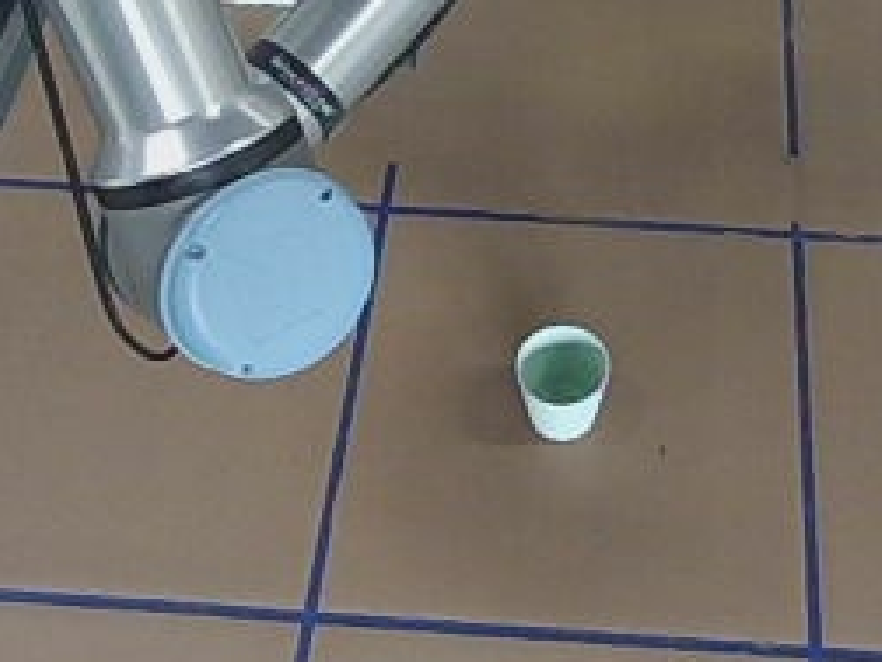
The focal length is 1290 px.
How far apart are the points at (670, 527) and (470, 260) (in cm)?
31.8
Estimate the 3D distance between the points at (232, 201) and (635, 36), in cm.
80.4
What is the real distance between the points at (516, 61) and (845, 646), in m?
0.679
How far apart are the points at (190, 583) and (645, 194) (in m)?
0.549
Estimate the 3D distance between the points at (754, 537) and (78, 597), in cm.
54.6
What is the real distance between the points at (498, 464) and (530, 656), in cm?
16.7
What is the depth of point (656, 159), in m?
1.291
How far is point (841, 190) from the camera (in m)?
1.268
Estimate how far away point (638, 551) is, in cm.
105.6
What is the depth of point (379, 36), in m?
0.862
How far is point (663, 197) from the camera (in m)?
1.263
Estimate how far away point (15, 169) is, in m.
1.277
